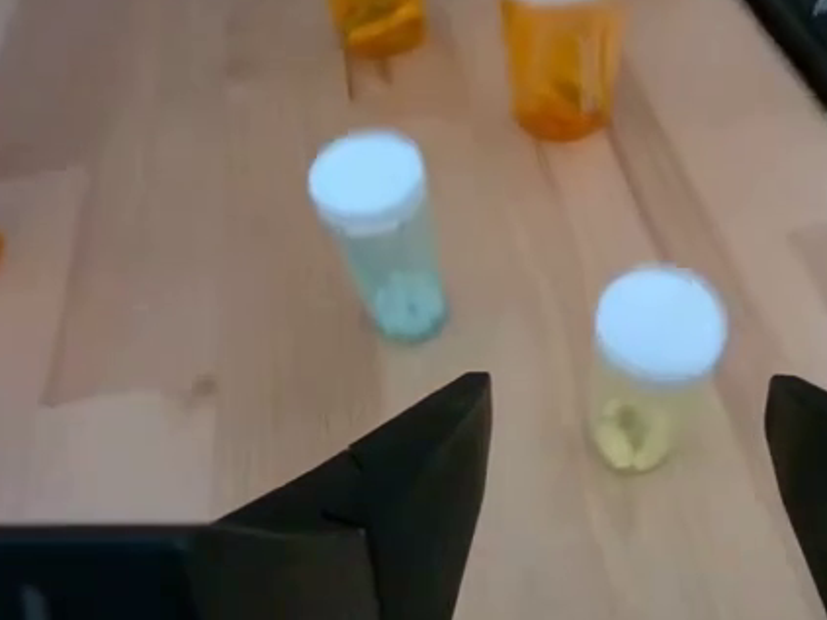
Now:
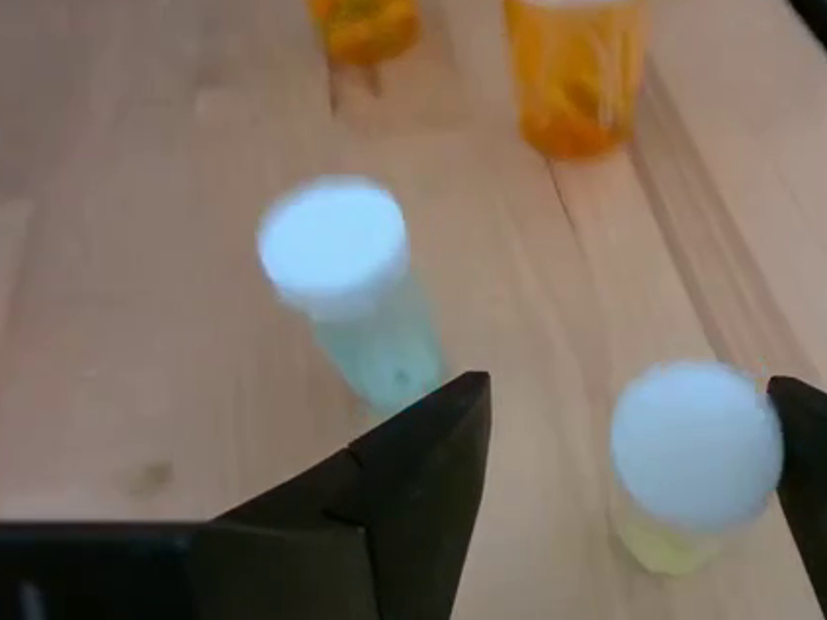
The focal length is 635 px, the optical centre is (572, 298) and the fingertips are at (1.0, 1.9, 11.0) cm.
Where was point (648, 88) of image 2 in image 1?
[624, 85]
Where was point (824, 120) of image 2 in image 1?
[781, 118]
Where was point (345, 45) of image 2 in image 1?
[360, 42]
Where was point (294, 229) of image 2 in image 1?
[336, 166]
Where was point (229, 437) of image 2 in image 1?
[265, 357]
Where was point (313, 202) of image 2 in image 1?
[350, 146]
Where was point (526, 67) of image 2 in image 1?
[518, 59]
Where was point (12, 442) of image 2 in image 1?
[83, 359]
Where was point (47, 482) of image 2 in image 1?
[113, 391]
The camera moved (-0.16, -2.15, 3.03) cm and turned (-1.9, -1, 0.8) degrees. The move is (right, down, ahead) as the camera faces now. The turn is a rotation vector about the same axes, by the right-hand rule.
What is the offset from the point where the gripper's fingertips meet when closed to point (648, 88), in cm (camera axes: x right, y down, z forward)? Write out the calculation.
In image 1: (624, 85)
Lens distortion: small
Without the rotation = (624, 85) rotated by (1.9, 1, -0.8) degrees = (633, 60)
Shift in y = 60 − 88 = -28 px
Pixels from centre = 60 − 298 = -238 px
Depth = (focal length × move down − pixels from centre × move ahead) ÷ shift = (635 × (-2.15) − (-238) × 3.03) ÷ (-28) = (-1365.25 − (-721.14)) ÷ (-28) = -644.11 ÷ (-28) = 23.0 cm
Right of the camera = (x − centre x) × depth ÷ focal length = (648 − 572) × 23.0 ÷ 635 = 2.8 cm
Down from the camera = (y − centre y) × depth ÷ focal length = (88 − 298) × 23.0 ÷ 635 = -7.6 cm
Offset = (right, down, depth) − fingertips = (2.8, -7.6, 23.0) − (1.0, 1.9, 11.0) = (1.8, -9.5, 12.0) cm
Would closing now pinch that exact spot? no
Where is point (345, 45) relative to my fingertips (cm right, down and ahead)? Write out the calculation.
In image 1: (360, 42)
Lens distortion: small
Without the rotation = (360, 42) rotated by (1.9, 1, -0.8) degrees = (366, 22)
Shift in y = 22 − 45 = -23 px
Pixels from centre = 22 − 298 = -276 px
Depth = (focal length × move down − pixels from centre × move ahead) ÷ shift = (635 × (-2.15) − (-276) × 3.03) ÷ (-23) = (-1365.25 − (-836.28)) ÷ (-23) = -528.97 ÷ (-23) = 23.0 cm
Right of the camera = (x − centre x) × depth ÷ focal length = (345 − 572) × 23.0 ÷ 635 = -8.2 cm
Down from the camera = (y − centre y) × depth ÷ focal length = (45 − 298) × 23.0 ÷ 635 = -9.2 cm
Offset = (right, down, depth) − fingertips = (-8.2, -9.2, 23.0) − (1.0, 1.9, 11.0) = (-9.2, -11.1, 12.0) cm
Would closing now pinch that exact spot? no
